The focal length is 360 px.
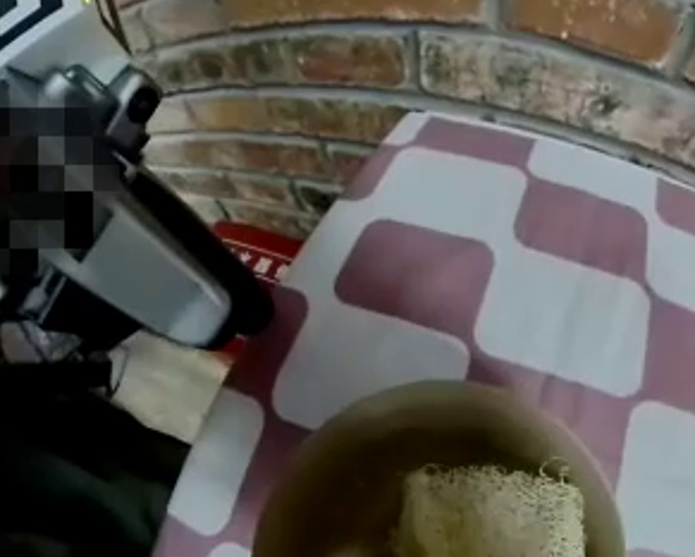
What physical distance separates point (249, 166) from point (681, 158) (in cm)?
47.9

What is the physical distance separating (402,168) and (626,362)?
19.8 centimetres

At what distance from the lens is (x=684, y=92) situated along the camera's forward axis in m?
0.171

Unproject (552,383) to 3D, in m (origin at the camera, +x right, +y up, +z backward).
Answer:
(0.098, -0.048, -0.150)

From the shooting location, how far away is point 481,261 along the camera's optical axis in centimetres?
20.3

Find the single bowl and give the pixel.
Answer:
(306, 498)

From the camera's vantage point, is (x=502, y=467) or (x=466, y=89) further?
(x=466, y=89)

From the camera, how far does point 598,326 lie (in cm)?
16.0

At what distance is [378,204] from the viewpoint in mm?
252

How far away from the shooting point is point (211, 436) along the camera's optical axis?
0.627 ft

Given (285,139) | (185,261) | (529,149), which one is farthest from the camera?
(285,139)

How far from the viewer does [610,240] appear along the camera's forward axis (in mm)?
190

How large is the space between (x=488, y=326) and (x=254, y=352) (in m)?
0.131

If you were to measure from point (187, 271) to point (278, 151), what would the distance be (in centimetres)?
36.4

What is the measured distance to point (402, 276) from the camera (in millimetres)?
212

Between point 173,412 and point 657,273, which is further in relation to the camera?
point 173,412

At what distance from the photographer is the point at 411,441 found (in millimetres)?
103

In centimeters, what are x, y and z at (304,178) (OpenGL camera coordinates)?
(-5.4, 12.2, -47.6)
